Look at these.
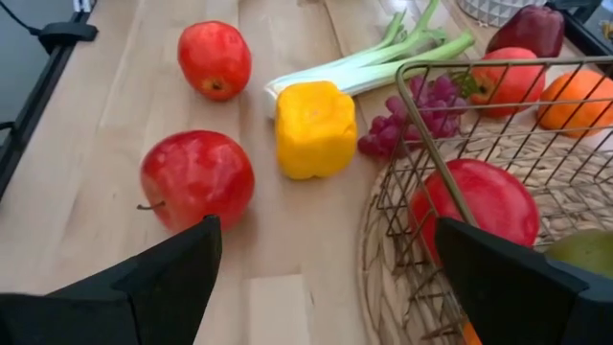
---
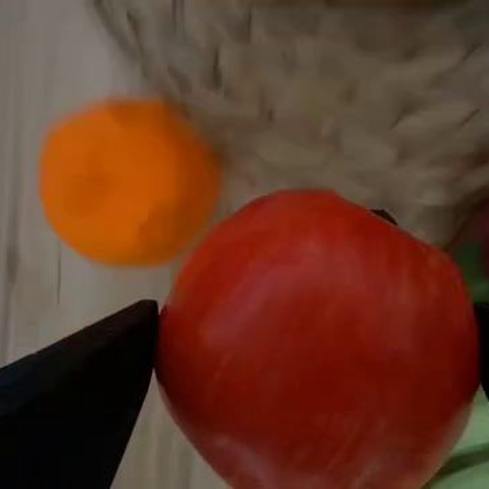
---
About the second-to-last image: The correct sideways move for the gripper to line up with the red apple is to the left.
